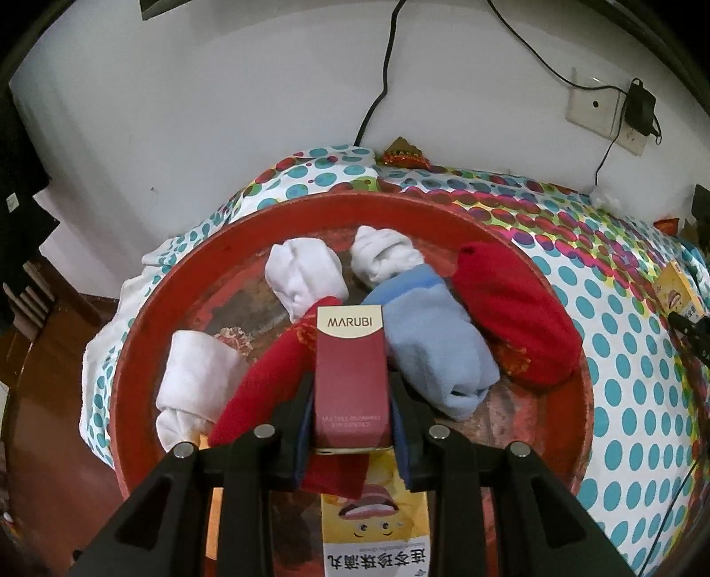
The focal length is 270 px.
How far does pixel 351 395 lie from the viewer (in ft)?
0.32

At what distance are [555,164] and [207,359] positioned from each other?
0.47m

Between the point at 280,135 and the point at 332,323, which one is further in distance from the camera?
the point at 280,135

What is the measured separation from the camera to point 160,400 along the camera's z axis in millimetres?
120

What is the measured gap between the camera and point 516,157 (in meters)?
0.29

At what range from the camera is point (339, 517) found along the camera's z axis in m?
0.10

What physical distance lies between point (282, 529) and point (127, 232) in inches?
31.96

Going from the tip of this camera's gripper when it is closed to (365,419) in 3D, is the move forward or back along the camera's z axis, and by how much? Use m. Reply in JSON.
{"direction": "back", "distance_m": 0.038}

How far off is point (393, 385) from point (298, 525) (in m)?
0.11

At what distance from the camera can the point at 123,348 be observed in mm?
152

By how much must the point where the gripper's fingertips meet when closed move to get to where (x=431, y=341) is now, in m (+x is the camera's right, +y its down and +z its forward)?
(0.043, -0.017, 0.006)

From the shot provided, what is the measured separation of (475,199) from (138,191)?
66.4 cm

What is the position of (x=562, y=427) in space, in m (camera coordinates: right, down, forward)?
(0.130, 0.074, 0.116)

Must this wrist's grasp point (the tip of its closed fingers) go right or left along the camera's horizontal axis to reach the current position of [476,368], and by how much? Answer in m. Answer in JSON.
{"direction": "right", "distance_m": 0.063}

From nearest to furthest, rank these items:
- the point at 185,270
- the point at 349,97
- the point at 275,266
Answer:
1. the point at 275,266
2. the point at 185,270
3. the point at 349,97

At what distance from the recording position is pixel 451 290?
0.17 meters

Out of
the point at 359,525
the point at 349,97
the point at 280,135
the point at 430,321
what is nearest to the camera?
the point at 359,525

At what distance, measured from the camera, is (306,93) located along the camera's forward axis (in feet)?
0.91

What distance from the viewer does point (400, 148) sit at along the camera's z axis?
31.9cm

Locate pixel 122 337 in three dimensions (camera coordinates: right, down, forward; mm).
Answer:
(-425, 60, 372)

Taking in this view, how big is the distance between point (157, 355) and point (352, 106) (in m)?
0.36

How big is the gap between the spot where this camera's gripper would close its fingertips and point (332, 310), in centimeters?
3.6

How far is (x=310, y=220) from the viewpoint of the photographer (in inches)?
9.59

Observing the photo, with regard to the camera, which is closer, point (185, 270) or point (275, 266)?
point (275, 266)

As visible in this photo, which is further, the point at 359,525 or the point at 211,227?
the point at 211,227

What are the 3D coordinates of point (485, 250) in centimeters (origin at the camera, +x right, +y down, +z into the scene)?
(8.6, -3.5, 15.5)

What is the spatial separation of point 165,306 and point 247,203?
0.16 meters
